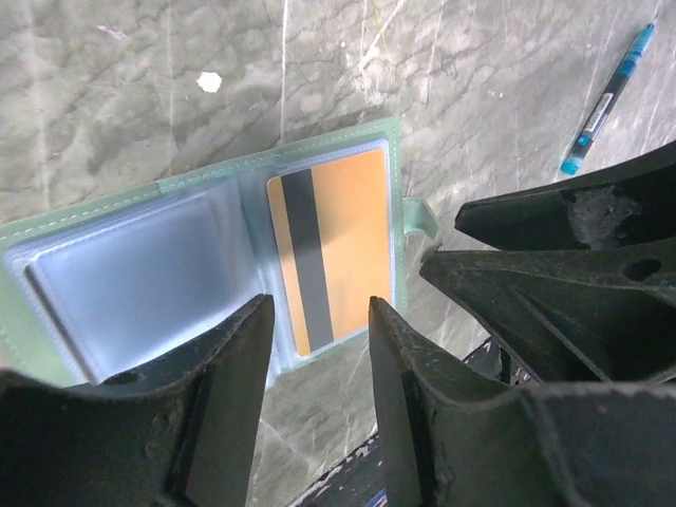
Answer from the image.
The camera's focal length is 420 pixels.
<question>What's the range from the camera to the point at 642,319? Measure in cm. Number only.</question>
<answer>12.6</answer>
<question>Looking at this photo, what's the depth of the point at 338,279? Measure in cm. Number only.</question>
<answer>18.6</answer>
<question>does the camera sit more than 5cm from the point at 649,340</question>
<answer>Yes.</answer>
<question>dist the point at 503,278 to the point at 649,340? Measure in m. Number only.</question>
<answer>0.047</answer>
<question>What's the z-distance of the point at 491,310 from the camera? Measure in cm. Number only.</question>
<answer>15.9</answer>
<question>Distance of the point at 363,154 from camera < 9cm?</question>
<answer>No.</answer>
